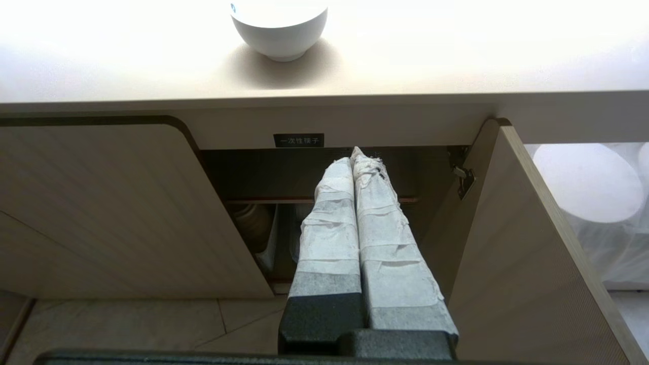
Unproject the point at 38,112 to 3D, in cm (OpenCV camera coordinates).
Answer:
(-32.4, -8.1, 36.5)

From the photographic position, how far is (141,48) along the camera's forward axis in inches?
15.24

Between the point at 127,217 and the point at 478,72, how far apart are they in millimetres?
586

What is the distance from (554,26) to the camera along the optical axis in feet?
1.348

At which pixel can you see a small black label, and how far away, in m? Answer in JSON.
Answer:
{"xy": [299, 140], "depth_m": 0.417}

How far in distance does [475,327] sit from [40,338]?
1340mm

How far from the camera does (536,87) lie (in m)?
0.348

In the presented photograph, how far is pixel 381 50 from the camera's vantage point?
15.12 inches

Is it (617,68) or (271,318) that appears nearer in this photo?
(617,68)

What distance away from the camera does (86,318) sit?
3.611 feet

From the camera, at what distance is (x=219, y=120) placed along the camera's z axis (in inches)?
14.91

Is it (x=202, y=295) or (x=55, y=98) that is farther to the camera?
(x=202, y=295)

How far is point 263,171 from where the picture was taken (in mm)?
770

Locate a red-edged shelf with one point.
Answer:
(287, 201)

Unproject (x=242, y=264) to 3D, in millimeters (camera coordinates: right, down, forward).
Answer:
(-203, 195, 792)

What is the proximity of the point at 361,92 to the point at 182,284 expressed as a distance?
841 mm

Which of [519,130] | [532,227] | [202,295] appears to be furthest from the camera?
[202,295]

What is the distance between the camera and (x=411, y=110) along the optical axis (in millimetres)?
365

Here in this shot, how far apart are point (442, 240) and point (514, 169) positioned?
9.92 inches
